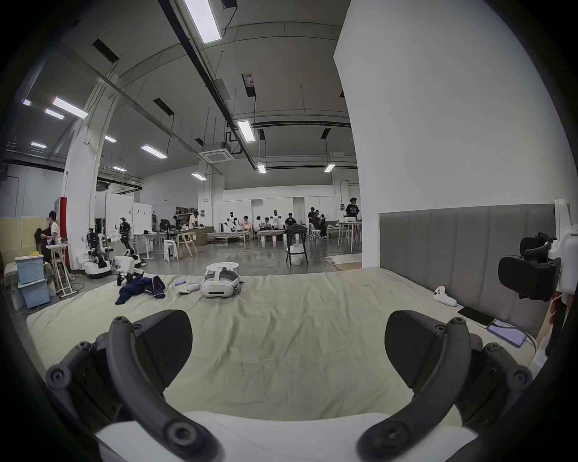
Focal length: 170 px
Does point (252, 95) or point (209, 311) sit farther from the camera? Point (252, 95).
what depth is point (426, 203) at 67.4cm.
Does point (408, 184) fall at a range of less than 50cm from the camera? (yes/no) No.
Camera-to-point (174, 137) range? 461.0cm.
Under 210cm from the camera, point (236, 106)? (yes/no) No.
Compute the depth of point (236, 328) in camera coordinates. 48.8cm.
